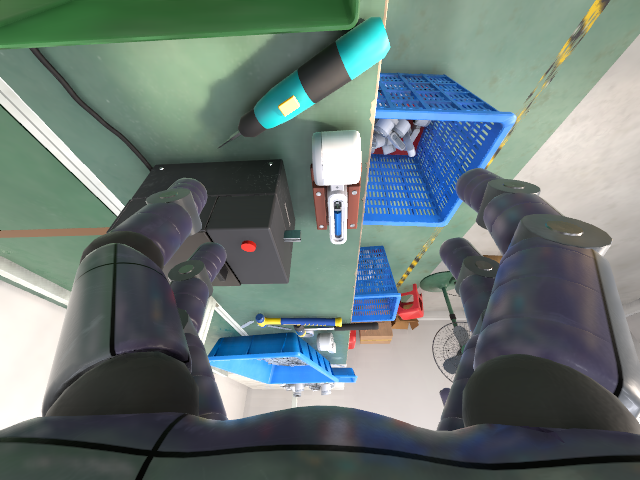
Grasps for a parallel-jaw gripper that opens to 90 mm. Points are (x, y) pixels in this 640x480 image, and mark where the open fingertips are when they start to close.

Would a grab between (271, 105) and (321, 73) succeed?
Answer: No

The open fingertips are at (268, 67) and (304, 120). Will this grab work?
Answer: Yes

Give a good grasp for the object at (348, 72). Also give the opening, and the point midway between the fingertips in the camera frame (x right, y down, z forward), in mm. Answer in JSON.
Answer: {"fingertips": [[271, 70], [301, 117]], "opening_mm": 54, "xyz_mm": [-34, -155, 262]}

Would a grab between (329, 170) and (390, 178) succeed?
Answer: No

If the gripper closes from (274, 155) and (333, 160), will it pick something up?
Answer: No

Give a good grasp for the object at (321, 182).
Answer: [[305, 156], [368, 153]]

